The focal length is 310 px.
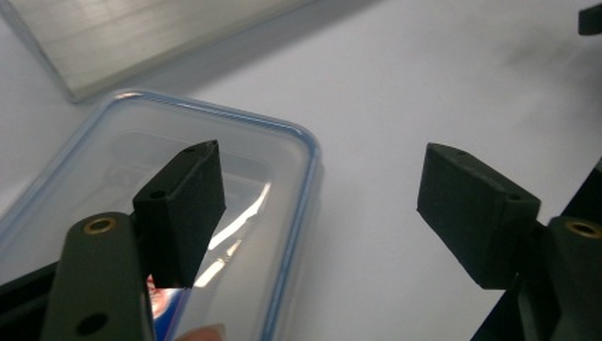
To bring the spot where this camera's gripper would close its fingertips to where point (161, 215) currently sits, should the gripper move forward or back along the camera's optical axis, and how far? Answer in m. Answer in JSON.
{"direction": "back", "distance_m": 0.038}

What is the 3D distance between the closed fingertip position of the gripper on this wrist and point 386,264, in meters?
0.109

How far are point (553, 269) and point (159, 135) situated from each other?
0.237m

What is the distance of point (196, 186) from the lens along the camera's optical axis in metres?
0.089

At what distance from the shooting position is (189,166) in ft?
0.291

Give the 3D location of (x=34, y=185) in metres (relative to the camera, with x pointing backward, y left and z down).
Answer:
(-0.202, 0.176, 0.010)

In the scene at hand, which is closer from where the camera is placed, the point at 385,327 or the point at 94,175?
the point at 385,327

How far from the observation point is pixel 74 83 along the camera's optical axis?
240 mm

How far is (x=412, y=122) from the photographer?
0.259m

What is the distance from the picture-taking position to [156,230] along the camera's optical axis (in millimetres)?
75

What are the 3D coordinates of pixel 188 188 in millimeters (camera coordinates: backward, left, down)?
(-83, 31, 5)

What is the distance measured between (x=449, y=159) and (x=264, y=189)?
5.61 inches

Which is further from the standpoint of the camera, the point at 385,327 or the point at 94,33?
the point at 94,33

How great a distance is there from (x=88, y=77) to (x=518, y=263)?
297mm

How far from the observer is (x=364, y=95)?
0.272 m

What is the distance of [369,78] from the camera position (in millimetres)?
284

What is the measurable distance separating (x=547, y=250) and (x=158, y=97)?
265 millimetres

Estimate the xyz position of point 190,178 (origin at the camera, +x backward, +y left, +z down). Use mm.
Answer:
(-85, 30, 2)

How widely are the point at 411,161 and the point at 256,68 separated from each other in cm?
15.8

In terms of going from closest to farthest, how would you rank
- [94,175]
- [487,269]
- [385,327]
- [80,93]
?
[487,269] → [385,327] → [94,175] → [80,93]

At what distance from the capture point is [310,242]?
0.645 feet

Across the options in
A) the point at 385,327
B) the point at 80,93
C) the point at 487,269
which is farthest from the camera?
the point at 80,93

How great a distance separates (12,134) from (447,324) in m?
0.319

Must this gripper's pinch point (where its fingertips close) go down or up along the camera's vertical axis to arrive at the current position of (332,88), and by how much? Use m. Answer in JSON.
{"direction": "up", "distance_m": 0.075}

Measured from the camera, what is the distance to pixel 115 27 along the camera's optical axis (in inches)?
10.96

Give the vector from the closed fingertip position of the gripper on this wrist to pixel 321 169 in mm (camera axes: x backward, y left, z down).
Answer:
(-116, -5, -3)

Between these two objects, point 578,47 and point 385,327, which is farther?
point 578,47
